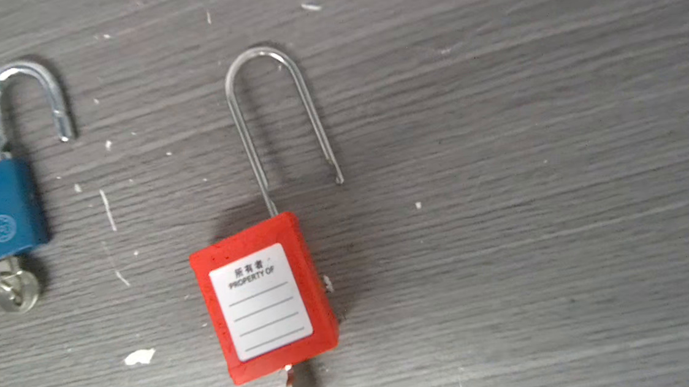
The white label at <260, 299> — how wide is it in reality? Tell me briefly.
Just about 2.7 cm.
